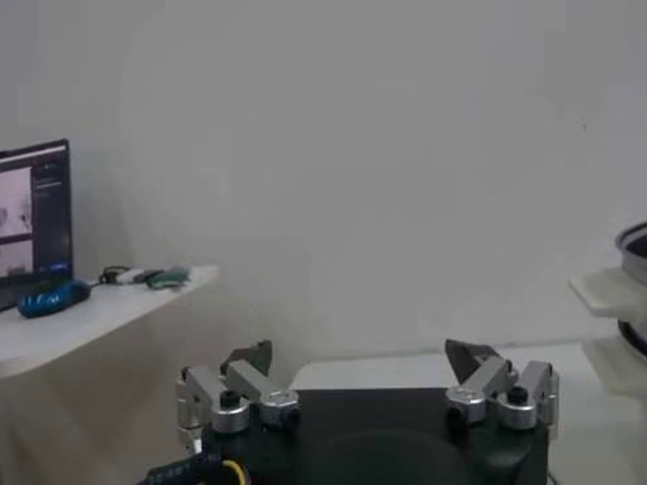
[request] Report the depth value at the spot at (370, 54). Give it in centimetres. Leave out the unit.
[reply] 67.8
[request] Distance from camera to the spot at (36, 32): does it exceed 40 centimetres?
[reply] Yep
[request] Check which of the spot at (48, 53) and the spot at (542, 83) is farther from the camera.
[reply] spot at (48, 53)
